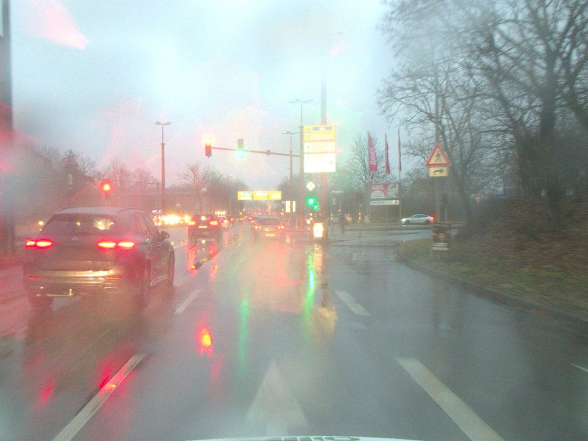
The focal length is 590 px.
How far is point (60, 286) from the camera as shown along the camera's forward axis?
8375 millimetres

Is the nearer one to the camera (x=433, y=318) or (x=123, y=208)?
(x=123, y=208)

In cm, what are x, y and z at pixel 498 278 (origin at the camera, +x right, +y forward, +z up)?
(464, 1356, -126)

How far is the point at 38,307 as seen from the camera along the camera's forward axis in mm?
8391

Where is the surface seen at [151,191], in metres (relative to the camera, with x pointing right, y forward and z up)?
(-17.01, 70.64, 3.30)

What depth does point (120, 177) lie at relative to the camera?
8.60 m

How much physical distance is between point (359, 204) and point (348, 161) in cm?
265

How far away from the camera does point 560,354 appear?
6.97 metres

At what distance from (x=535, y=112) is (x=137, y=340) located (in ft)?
52.4

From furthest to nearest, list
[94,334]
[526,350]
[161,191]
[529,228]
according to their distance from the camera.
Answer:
[161,191] > [529,228] > [94,334] > [526,350]

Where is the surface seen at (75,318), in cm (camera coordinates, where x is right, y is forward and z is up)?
(-309, 835, -132)

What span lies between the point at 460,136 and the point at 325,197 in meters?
15.1

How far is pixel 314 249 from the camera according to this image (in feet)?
119

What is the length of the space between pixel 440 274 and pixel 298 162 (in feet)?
75.6

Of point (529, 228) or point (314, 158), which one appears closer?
point (529, 228)

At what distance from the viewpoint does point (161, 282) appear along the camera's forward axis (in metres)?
8.79

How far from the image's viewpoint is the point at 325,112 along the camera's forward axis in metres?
37.8

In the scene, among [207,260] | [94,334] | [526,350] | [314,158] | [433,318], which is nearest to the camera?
[526,350]

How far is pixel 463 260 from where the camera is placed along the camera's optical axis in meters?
19.3

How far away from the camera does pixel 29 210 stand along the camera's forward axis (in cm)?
833

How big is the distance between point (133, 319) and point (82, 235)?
1.38 meters

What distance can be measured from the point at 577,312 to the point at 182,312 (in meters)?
6.14

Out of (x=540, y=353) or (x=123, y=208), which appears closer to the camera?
(x=540, y=353)
